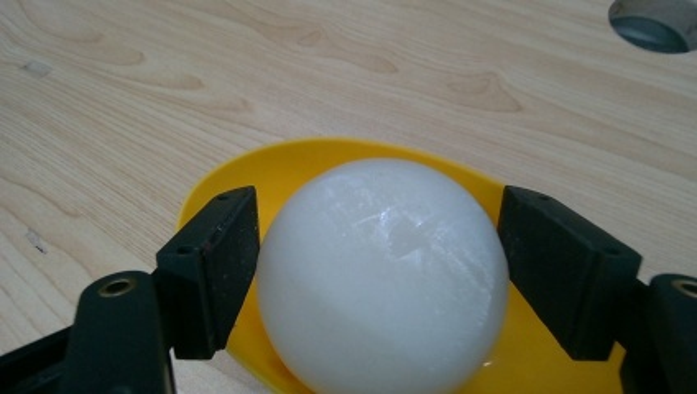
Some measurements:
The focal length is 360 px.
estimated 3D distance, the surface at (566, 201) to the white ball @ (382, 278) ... 0.128 metres
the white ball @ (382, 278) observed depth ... 0.066 metres
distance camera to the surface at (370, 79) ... 0.196 metres
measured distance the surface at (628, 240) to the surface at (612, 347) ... 0.100 metres
